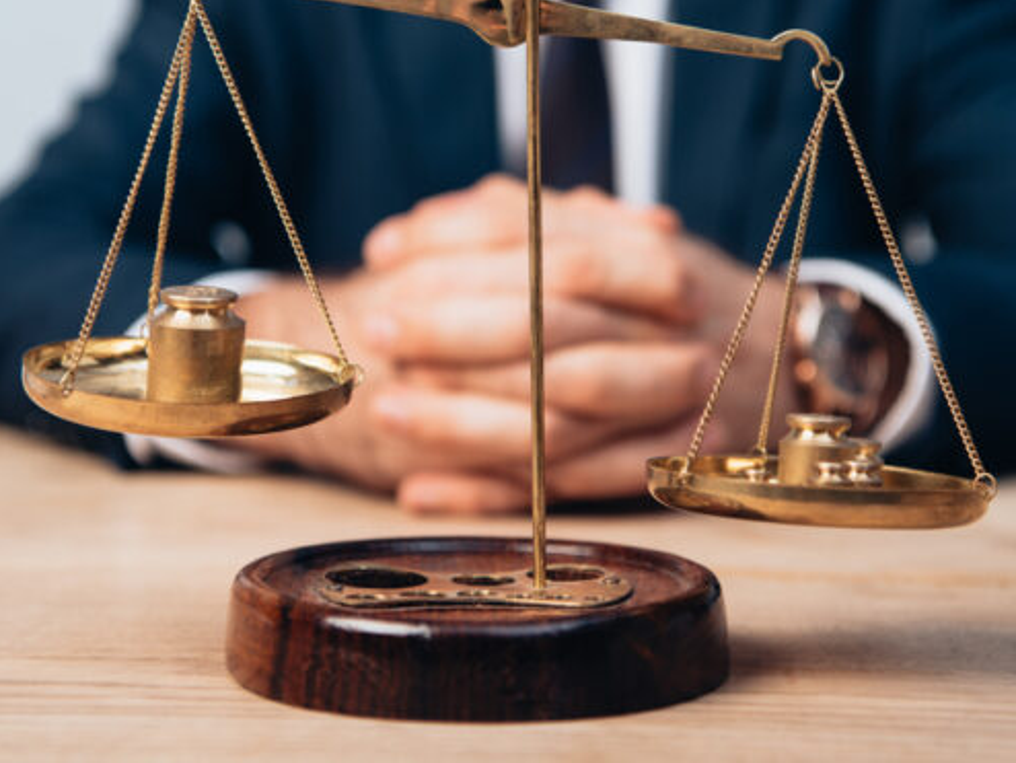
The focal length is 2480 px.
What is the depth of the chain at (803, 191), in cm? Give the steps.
Endpoints: (764, 42), (764, 455)
Actual size: about 10.3 cm
Size in pixels = 455 - 42 = 413 px
Distance from the camera = focal length * actual size / size in pixels = 2480 * 10.3 / 413 = 61.8 cm
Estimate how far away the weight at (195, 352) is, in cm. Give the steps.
Endpoints: (195, 285), (195, 404)
Actual size: about 3.1 cm
Size in pixels = 404 - 285 = 119 px
Distance from the camera = focal length * actual size / size in pixels = 2480 * 3.1 / 119 = 64.6 cm
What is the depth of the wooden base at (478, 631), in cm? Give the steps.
Endpoints: (225, 628), (727, 628)
Actual size: about 12.7 cm
Size in pixels = 727 - 225 = 502 px
Distance from the camera = focal length * actual size / size in pixels = 2480 * 12.7 / 502 = 62.7 cm
